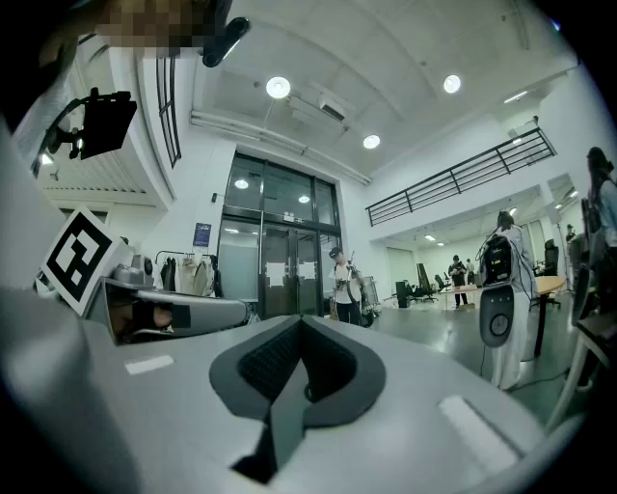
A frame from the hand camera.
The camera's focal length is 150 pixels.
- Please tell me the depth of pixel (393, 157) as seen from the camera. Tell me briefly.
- 14 ft.
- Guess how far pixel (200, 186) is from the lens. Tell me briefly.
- About 9 ft from the camera.
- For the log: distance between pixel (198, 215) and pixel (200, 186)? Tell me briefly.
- I'd say 2 ft.
